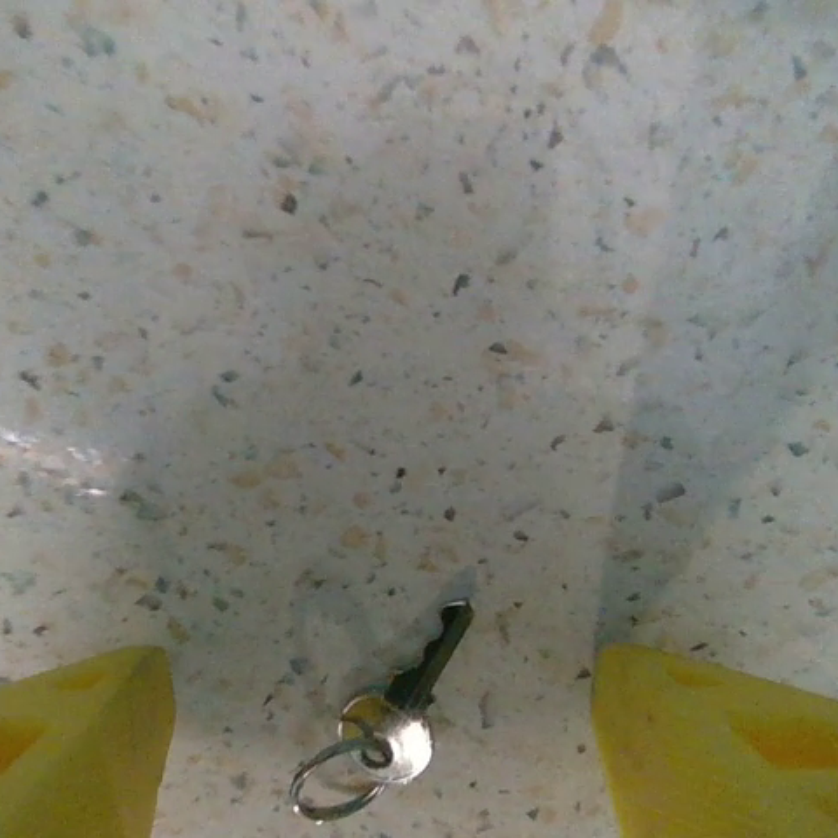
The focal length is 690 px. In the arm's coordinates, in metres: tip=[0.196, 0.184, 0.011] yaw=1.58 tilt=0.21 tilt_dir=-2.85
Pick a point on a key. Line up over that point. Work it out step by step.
Key: pixel (418, 695)
Going straight down, the gripper lands at: (382, 663)
Error right in the picture ≈ 0.005 m
Error up in the picture ≈ -0.004 m
Picture right, in the arm's axes = (cos(yaw), sin(yaw)) = (cos(1.58), sin(1.58)) = (-0.009, 1.000)
Picture up, in the arm's axes = (-sin(yaw), cos(yaw)) = (-1.000, -0.009)
Move = error right · picture right + error up · picture up = 0.005 · (-0.009, 1.000) + (-0.004) · (-1.000, -0.009) = (0.004, 0.005) m
New position = tip + move = (0.196, 0.184) + (0.004, 0.005) = (0.200, 0.189) m
Distance to move = √(0.004² + 0.005²) = 0.006 m
Already lined up (within 0.02 m)? 0.006 < 0.02, so yes
